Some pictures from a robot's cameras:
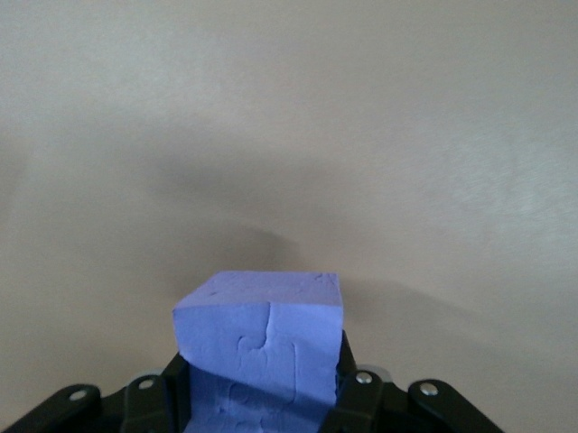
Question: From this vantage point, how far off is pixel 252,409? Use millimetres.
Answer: ~123mm.

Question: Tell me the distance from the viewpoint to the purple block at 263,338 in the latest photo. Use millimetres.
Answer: ~119mm.

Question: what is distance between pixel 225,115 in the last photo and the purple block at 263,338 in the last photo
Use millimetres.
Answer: ~181mm.

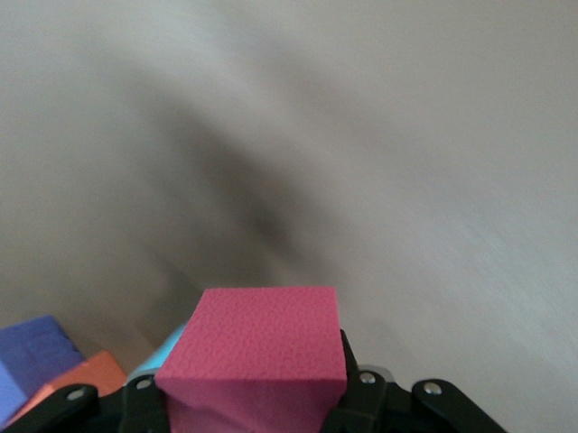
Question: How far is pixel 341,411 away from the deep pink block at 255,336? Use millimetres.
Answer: ~42mm.

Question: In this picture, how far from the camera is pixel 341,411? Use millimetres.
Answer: ~90mm.

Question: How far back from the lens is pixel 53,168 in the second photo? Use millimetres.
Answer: ~315mm.

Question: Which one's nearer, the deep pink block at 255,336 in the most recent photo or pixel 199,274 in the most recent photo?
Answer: The deep pink block at 255,336 in the most recent photo.

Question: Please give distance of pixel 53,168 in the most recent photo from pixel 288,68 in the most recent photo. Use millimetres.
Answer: ~229mm.

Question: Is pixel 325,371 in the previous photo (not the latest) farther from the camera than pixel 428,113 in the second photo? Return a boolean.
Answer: False

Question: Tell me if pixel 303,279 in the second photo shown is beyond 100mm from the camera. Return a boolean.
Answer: True

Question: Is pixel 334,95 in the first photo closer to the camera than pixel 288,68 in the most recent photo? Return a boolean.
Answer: True

